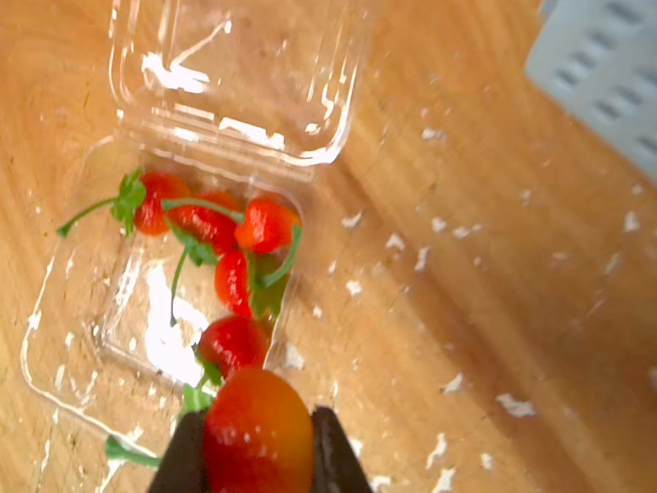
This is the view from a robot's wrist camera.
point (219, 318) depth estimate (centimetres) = 19.0
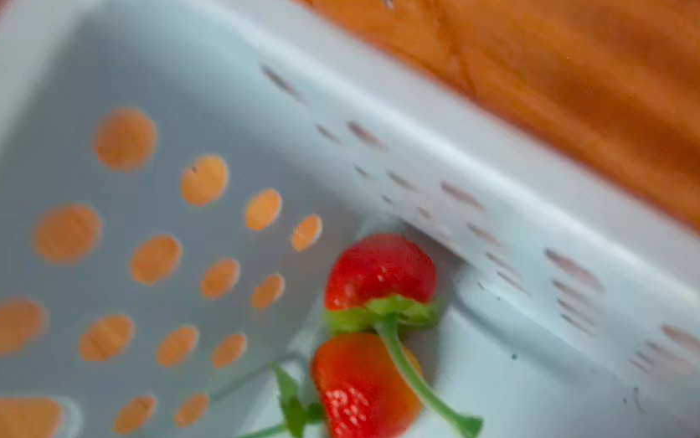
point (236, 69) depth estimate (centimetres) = 8.5
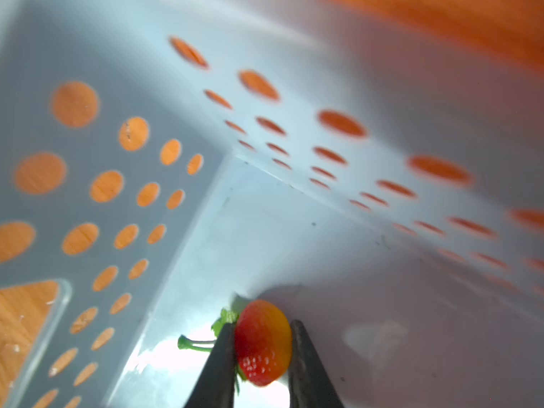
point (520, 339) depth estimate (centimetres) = 9.1
